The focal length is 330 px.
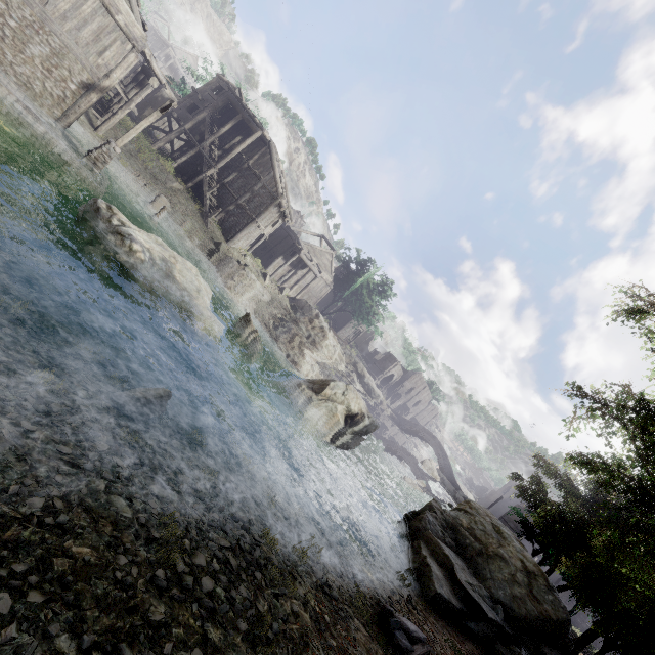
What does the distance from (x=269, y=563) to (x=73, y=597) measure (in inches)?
132

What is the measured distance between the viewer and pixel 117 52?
15.4 meters

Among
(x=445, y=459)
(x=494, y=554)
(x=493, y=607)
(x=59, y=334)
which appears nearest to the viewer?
(x=59, y=334)

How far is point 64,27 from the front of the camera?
14.2 meters

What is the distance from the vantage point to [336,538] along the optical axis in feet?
30.9

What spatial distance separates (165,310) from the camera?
11984mm

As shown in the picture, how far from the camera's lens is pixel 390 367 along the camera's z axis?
6266 cm

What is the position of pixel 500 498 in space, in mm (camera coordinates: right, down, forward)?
(24498, 24209, 46250)

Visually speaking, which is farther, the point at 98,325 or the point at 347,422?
the point at 347,422

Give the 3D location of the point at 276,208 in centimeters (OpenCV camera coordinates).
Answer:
(-491, -1156, 3175)

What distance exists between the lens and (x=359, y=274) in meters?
50.9

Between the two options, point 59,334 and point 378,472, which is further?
point 378,472

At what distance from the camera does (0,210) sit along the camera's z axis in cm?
882

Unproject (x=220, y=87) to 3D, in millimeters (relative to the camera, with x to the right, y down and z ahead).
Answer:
(-9807, -22007, 30031)

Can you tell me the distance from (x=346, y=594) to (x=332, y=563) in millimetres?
847

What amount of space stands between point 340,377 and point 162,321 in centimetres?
3325

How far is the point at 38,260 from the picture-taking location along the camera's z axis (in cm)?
854

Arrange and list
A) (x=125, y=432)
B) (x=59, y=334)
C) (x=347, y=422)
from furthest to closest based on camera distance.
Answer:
(x=347, y=422), (x=59, y=334), (x=125, y=432)

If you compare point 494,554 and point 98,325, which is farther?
point 494,554

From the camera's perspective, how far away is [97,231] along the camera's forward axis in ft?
36.8

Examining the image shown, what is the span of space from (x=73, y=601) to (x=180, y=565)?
140 centimetres

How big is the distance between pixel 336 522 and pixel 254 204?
28.2 meters

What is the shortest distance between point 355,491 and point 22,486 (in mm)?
14038
